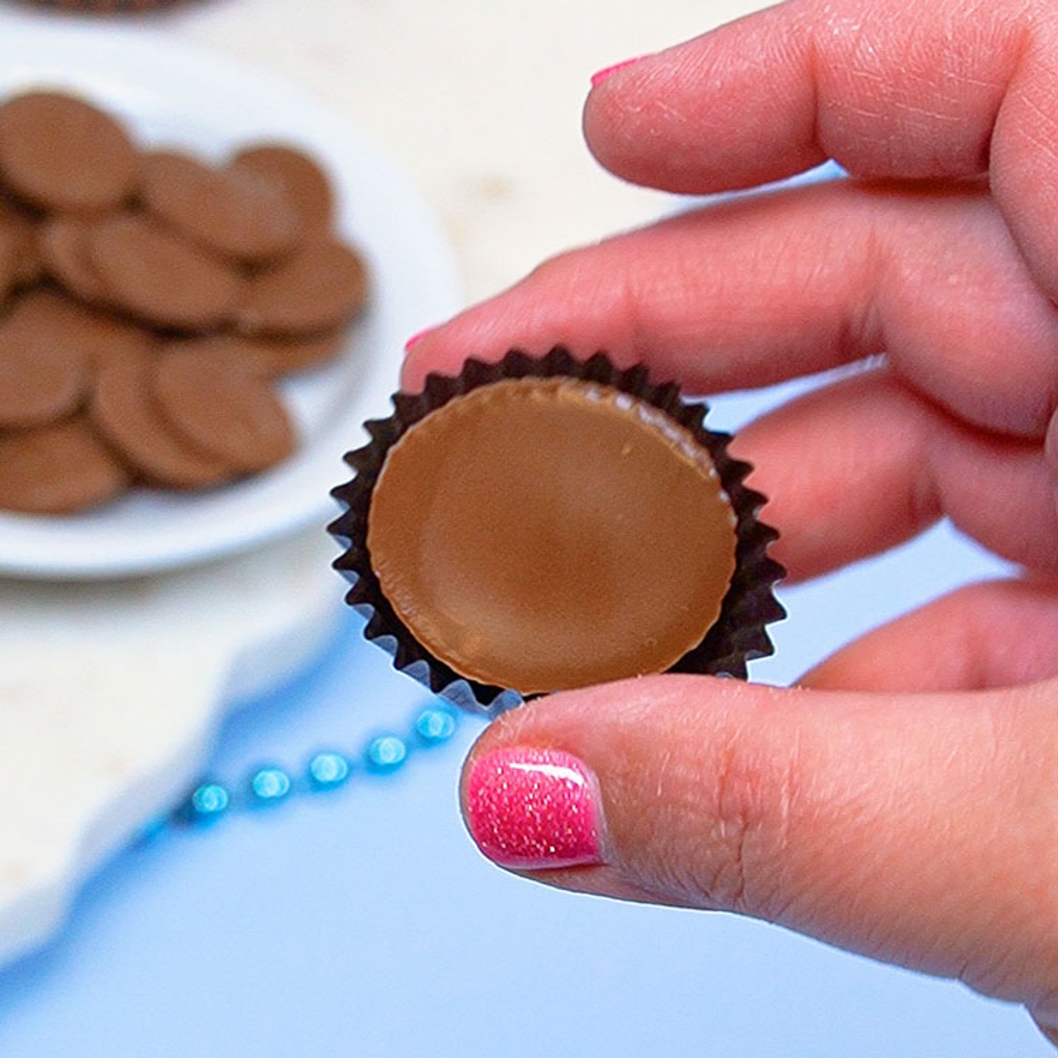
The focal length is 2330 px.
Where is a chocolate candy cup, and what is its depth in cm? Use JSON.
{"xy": [656, 624], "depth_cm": 22.7}
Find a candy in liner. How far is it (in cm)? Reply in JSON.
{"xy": [627, 404], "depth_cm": 24.0}
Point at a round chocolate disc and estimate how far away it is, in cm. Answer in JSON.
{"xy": [550, 536], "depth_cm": 22.8}
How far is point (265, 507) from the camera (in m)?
0.281
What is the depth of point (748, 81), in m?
0.243
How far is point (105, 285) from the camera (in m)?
0.305
